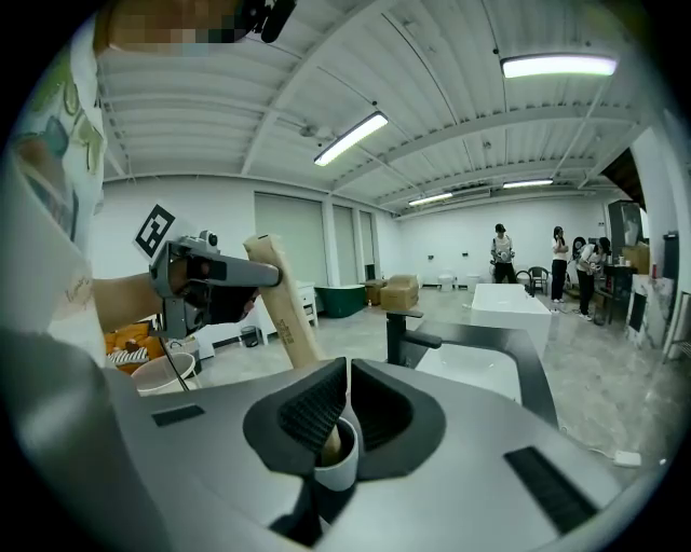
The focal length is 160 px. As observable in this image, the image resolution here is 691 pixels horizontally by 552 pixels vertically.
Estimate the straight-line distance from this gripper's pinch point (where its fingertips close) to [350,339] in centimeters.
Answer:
254.8

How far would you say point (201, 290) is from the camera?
16.1 centimetres

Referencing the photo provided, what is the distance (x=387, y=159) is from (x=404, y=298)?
2.755 m

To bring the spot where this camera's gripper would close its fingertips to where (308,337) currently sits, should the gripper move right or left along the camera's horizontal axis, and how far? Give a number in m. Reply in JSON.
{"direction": "left", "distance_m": 0.043}

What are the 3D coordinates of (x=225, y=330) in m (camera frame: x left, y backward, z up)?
(2.085, -2.319, -0.874)

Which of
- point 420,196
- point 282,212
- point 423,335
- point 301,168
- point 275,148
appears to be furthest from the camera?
point 420,196

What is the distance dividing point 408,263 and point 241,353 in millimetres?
5517

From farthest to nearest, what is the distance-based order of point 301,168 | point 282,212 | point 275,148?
point 282,212 > point 301,168 > point 275,148

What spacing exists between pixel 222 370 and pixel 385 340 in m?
2.302

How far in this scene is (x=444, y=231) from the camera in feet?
15.571

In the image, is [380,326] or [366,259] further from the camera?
[366,259]

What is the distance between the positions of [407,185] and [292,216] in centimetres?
308.6

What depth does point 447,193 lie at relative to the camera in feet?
12.008

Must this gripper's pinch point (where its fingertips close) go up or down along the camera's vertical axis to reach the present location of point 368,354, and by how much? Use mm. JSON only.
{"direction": "down", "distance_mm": 925}

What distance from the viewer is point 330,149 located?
6.237ft

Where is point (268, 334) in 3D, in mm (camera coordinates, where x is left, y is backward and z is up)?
(1476, -2762, -1034)

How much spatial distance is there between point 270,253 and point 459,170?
4.609 metres

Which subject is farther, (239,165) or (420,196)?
(420,196)

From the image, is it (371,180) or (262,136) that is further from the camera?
(371,180)

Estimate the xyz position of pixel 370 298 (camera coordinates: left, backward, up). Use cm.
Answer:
(-55.3, -393.0, -46.8)

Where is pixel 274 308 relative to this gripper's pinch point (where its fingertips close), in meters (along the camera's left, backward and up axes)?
(0.082, -0.081, 0.016)

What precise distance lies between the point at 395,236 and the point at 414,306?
9.716ft

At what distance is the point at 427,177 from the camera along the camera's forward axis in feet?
11.200

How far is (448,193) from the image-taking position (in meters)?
3.643

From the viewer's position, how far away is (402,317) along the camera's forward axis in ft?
1.407

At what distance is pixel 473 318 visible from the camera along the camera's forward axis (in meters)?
1.327

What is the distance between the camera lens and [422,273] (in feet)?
17.794
